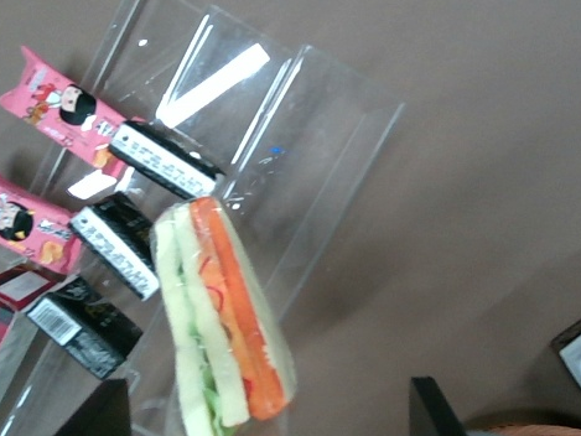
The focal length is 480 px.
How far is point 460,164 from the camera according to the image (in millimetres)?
459

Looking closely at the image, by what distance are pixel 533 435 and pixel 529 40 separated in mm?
377

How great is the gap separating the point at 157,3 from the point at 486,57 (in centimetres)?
31.0

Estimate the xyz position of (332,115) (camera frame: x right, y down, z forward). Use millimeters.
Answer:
(40, -97, 454)

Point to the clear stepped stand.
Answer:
(274, 118)

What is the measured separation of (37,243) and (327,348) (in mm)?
287

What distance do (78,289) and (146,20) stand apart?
251 millimetres

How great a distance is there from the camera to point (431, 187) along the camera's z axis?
463 mm

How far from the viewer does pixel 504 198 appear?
0.464 meters

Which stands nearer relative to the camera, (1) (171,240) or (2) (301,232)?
(1) (171,240)

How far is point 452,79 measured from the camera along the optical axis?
0.447m

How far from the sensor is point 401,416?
0.498 metres

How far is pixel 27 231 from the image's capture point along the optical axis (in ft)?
1.322

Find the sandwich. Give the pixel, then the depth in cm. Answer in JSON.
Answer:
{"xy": [218, 317], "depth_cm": 26.0}

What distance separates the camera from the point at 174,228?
0.298 m

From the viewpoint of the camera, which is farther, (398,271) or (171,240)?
(398,271)

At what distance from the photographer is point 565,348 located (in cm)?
46.0

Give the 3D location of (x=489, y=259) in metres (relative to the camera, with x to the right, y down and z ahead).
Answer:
(0.200, 0.042, 0.473)

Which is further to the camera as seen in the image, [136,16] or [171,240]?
[136,16]
